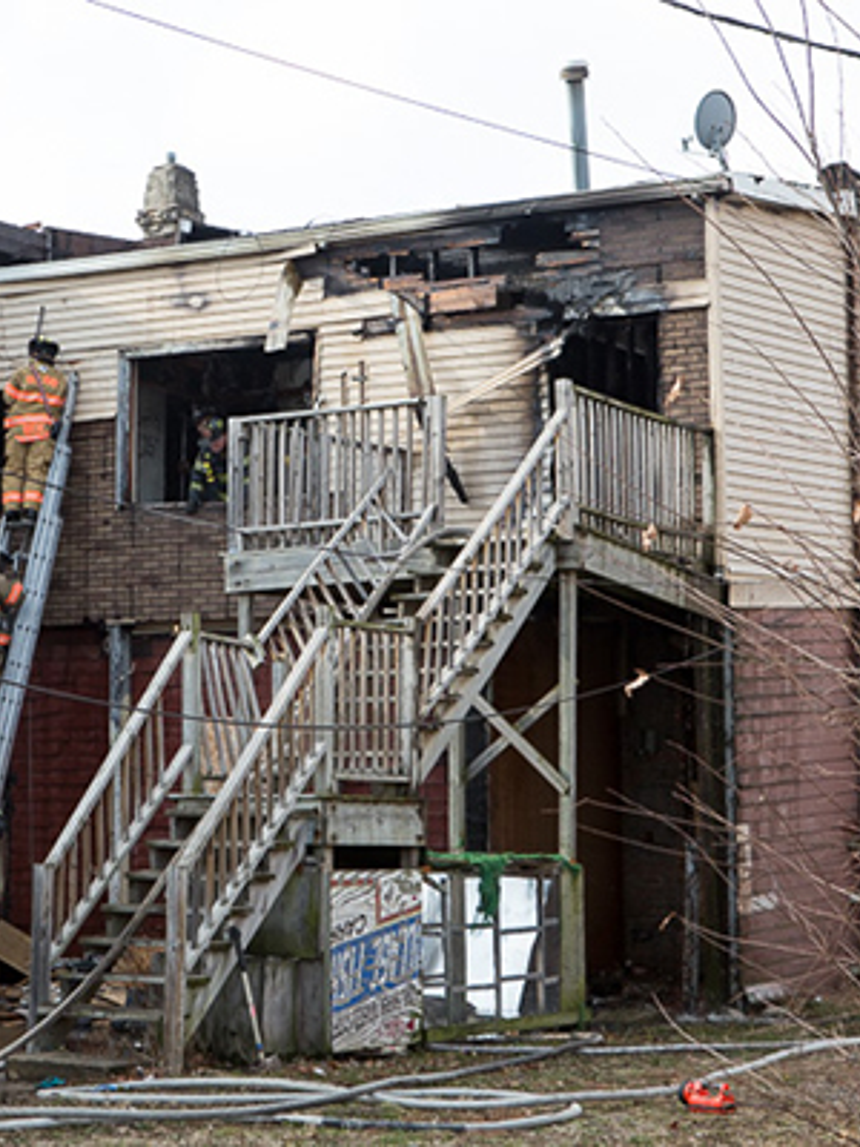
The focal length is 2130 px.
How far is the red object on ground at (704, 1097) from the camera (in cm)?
1134.0
